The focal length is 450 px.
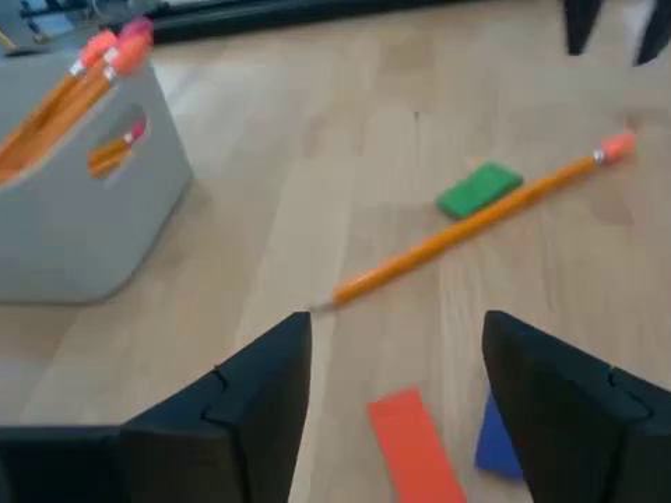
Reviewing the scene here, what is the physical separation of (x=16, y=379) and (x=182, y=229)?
11.1 cm

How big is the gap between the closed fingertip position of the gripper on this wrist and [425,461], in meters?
0.068

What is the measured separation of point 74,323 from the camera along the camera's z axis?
9.51 inches

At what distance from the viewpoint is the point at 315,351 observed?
198mm

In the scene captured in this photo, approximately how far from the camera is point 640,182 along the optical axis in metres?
0.224

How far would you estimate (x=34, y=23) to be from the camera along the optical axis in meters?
3.654

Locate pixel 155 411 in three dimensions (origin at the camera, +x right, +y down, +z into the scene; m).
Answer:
(-0.025, 0.022, 0.063)

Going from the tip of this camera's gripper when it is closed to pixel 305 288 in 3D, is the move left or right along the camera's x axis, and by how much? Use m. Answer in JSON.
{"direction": "left", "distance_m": 0.030}

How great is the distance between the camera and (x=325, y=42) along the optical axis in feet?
1.391

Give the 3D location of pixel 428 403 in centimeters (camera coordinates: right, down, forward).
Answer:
(3.6, 5.8, 17.1)

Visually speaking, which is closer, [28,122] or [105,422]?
[105,422]

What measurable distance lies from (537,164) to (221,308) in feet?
0.619

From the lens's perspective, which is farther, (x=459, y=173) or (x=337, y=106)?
(x=337, y=106)

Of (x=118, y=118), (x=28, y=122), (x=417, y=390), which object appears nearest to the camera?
(x=417, y=390)

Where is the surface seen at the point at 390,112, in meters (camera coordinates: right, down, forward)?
(0.039, -0.098, 0.319)

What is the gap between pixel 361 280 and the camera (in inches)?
8.54

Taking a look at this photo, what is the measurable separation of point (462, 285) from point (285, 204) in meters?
0.119

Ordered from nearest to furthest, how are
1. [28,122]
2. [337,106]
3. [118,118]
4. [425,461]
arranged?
[425,461] < [118,118] < [28,122] < [337,106]

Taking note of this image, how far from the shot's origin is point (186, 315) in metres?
0.229

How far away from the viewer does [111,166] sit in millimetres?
240

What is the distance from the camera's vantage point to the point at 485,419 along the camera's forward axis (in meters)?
0.156

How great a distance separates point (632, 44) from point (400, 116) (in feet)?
0.589

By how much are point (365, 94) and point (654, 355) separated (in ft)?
0.850

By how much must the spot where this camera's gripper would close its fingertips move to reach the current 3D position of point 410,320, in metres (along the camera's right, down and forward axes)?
(0.017, 0.010, 0.090)

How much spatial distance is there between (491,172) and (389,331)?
11.2cm

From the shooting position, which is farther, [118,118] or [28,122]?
[28,122]

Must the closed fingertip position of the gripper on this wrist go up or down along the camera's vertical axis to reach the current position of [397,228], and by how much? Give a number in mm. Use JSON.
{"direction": "up", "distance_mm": 32}
